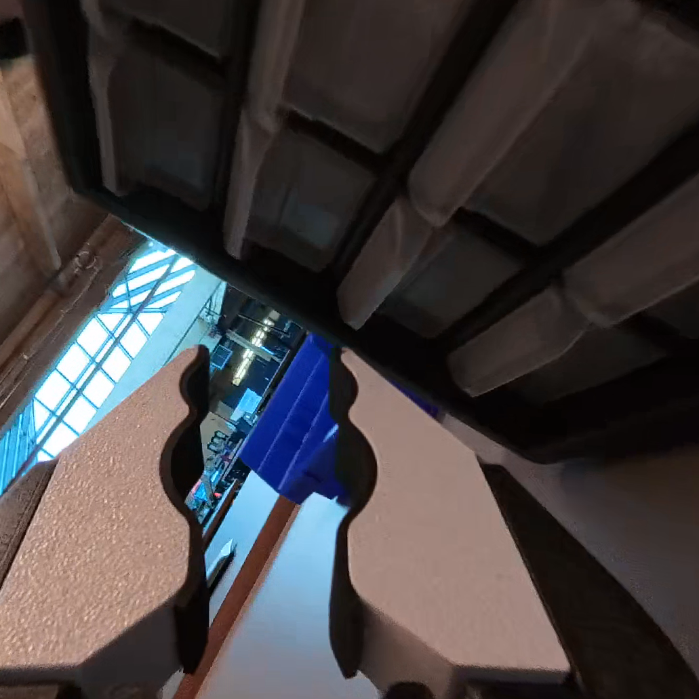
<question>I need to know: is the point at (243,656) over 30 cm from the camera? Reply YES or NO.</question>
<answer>YES</answer>
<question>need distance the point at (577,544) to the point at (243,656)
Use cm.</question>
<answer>50.5 cm</answer>
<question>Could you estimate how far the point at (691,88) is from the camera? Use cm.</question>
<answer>10.8 cm</answer>
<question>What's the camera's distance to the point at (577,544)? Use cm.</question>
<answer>8.2 cm</answer>
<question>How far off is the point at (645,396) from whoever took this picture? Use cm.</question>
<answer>16.4 cm</answer>
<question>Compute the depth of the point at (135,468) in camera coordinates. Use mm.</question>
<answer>85 mm</answer>
